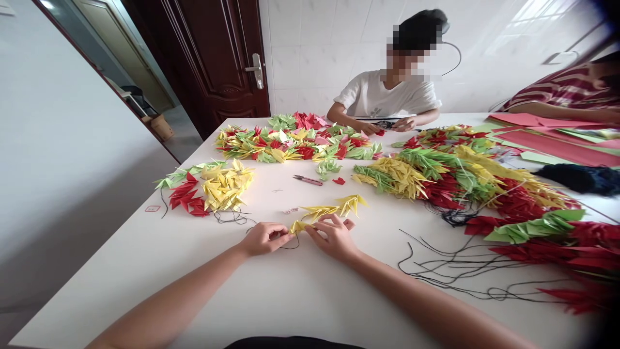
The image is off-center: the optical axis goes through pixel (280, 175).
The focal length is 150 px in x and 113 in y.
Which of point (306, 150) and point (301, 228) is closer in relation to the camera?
point (301, 228)

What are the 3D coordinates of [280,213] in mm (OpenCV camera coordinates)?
(0, 139, 421)

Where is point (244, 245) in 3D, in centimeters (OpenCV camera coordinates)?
(-7.5, 18.8, 31.0)

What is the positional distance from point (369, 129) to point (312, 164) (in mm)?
411

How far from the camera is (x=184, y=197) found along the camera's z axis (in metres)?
0.454

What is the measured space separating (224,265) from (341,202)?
1.075ft

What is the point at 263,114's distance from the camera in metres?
1.814

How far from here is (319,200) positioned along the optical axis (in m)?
0.450

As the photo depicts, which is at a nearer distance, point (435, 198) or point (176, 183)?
point (435, 198)

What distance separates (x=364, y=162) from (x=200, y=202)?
1.871 feet

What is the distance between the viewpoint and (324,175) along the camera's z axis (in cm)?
52.0

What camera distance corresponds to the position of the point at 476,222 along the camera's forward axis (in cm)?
37.9

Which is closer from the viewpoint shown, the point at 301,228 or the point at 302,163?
the point at 301,228

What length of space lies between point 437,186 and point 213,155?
79.8cm

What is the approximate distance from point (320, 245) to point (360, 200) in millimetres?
193

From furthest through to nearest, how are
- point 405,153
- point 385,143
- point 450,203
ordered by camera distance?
point 385,143 → point 405,153 → point 450,203

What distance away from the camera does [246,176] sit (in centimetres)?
52.7

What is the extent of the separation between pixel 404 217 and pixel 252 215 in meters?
0.400

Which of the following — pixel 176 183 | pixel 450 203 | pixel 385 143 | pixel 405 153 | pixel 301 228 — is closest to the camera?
pixel 301 228

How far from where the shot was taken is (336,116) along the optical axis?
89.0 centimetres

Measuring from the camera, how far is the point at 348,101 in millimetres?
891

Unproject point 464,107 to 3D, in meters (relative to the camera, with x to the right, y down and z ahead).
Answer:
(1.934, -0.948, 1.608)

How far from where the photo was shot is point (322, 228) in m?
0.320
